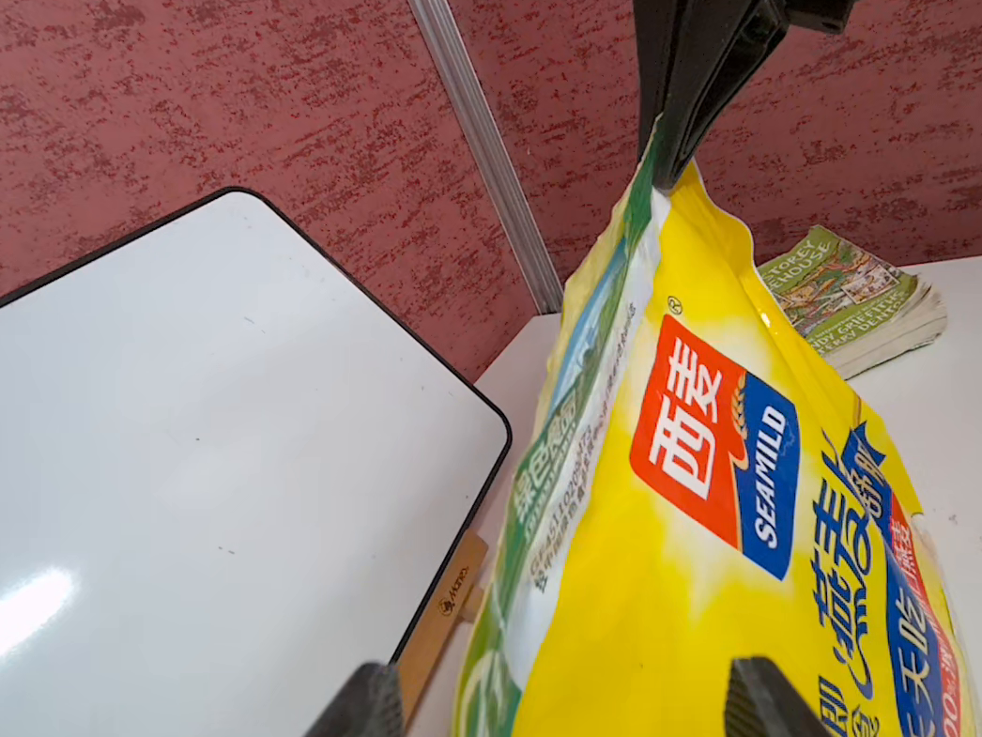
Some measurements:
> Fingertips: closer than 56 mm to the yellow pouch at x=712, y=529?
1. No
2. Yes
1
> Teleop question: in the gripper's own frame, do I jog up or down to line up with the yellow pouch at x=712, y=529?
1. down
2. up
1
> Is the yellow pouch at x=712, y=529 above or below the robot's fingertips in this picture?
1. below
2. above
2
